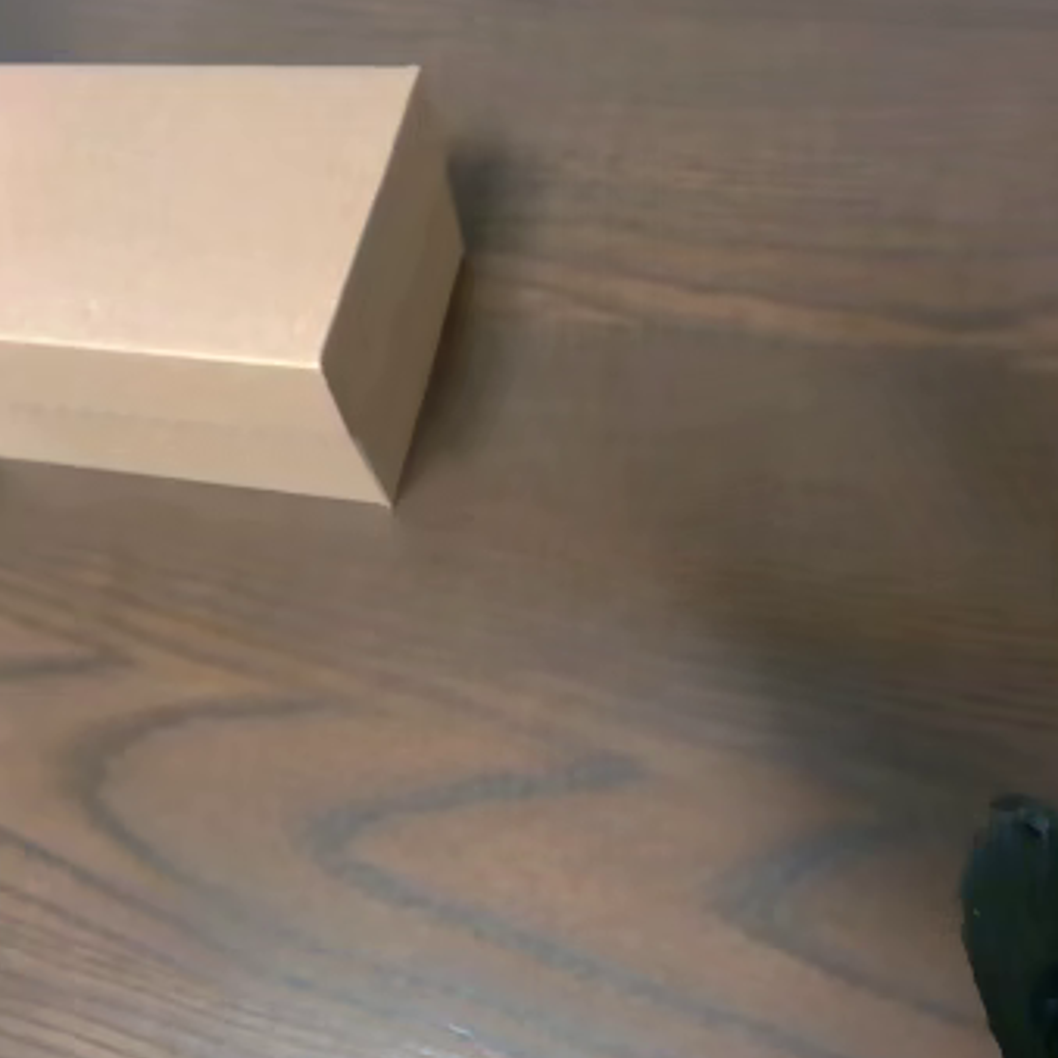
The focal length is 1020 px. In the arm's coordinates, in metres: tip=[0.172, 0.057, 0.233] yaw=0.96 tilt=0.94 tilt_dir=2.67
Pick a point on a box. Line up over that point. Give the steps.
Box: pixel (145, 288)
Going straight down, the gripper lands at: (613, 1007)
Error right in the image ~ -0.134 m
Error up in the image ~ 0.208 m
Image right, in the arm's axes = (cos(yaw), sin(yaw)) = (cos(0.96), sin(0.96)) = (0.574, 0.819)
Image up, in the arm's axes = (-sin(yaw), cos(yaw)) = (-0.819, 0.574)
Move = error right * image right + error up * image up = -0.134 * (0.574, 0.819) + 0.208 * (-0.819, 0.574) = (-0.247, 0.010) m
New position = tip + move = (0.172, 0.057) + (-0.247, 0.010) = (-0.075, 0.067) m
Length of the move = sqrt((-0.247)**2 + 0.010**2) = 0.247 m
Lined up before moving (within 0.02 m)? 0.247 >= 0.02, so no
